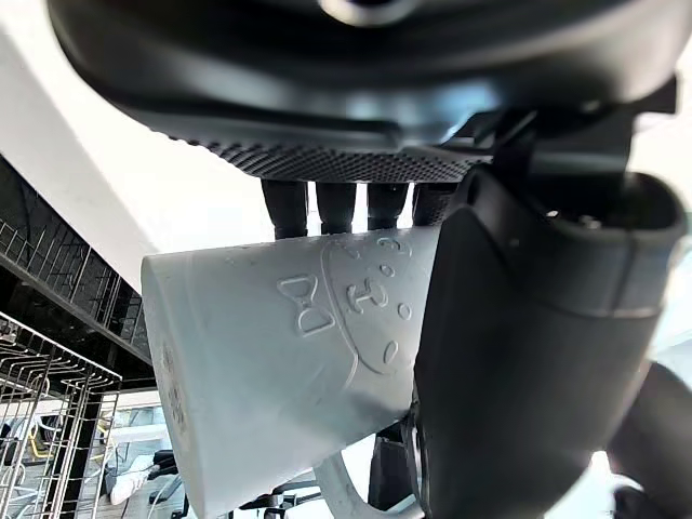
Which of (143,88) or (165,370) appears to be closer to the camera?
(143,88)

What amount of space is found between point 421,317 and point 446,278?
0.040 meters

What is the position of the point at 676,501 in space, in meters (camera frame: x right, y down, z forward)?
(0.069, 0.050, 0.068)

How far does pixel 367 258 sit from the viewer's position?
106 millimetres

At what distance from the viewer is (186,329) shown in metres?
0.076

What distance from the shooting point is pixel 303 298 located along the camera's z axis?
0.297 feet

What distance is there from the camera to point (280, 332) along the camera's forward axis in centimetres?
8.4

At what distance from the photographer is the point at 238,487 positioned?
7.7 centimetres

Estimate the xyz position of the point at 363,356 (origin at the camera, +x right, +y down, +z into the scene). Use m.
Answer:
(0.001, 0.023, 0.089)

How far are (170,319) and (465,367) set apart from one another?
2.67 inches

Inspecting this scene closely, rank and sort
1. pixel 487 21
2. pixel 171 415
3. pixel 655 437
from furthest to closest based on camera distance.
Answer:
pixel 171 415 → pixel 655 437 → pixel 487 21

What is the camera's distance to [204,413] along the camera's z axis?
73 millimetres

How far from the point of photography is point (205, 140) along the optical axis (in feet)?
0.208

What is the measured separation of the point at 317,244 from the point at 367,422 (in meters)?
0.055

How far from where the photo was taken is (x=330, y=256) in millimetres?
101

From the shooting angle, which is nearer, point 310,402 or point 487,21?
point 487,21

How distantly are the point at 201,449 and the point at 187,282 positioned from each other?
3.9 centimetres

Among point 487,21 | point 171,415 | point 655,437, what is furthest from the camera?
point 171,415

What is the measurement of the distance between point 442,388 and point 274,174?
0.065 m

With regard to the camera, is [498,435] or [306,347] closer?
[498,435]

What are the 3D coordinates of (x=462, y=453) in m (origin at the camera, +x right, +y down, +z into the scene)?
(0.021, 0.036, 0.065)

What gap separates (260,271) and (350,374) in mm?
38

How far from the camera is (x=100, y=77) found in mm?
49
